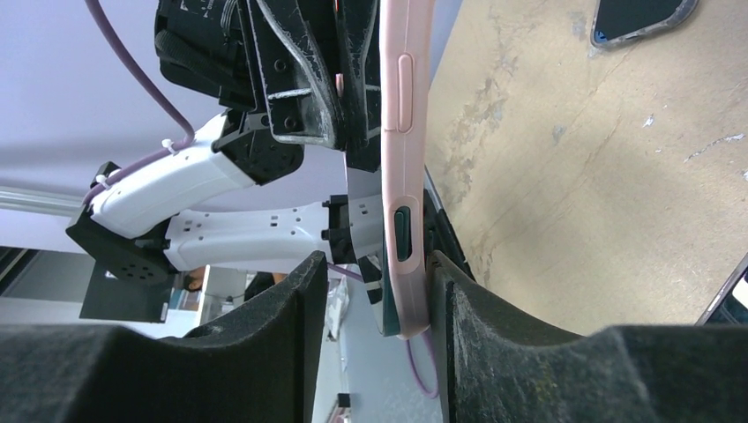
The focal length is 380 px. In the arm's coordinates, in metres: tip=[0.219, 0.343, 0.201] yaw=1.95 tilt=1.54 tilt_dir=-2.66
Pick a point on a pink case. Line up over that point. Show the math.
Pink case: pixel (408, 137)
Spot straight below the gripper: (710, 304)
Offset right in the picture ≈ 0.063 m, after correcting for the viewing angle (in raw pixels, the point is left of the landing spot)
Offset up in the picture ≈ 0.002 m
Picture right, in the arm's axes = (cos(yaw), sin(yaw)) = (cos(1.95), sin(1.95)) = (-0.370, 0.929)
Picture up, in the arm's axes = (-sin(yaw), cos(yaw)) = (-0.929, -0.370)
Move = offset right × picture right + offset up × picture up = 0.063 × (-0.370, 0.929) + 0.002 × (-0.929, -0.370) = (-0.025, 0.058) m
New position = tip + move = (0.219, 0.343) + (-0.025, 0.058) = (0.194, 0.401) m
Length of the move = √((-0.025)² + 0.058²) = 0.063 m
Lined up before the move (within 0.02 m)? 0.063 ≥ 0.02, so no
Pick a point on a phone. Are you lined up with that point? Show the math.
Phone: pixel (630, 19)
Spot straight below the gripper: (710, 304)
Offset right in the picture ≈ 0.040 m, after correcting for the viewing angle (in raw pixels, the point is left of the landing spot)
Offset up in the picture ≈ 0.191 m
Picture right, in the arm's axes = (cos(yaw), sin(yaw)) = (cos(1.95), sin(1.95)) = (-0.370, 0.929)
Picture up, in the arm's axes = (-sin(yaw), cos(yaw)) = (-0.929, -0.370)
Move = offset right × picture right + offset up × picture up = 0.040 × (-0.370, 0.929) + 0.191 × (-0.929, -0.370) = (-0.192, -0.034) m
New position = tip + move = (0.219, 0.343) + (-0.192, -0.034) = (0.027, 0.309) m
Length of the move = √((-0.192)² + (-0.034)²) = 0.195 m
Lined up (within 0.02 m)? 0.195 ≥ 0.02, so no
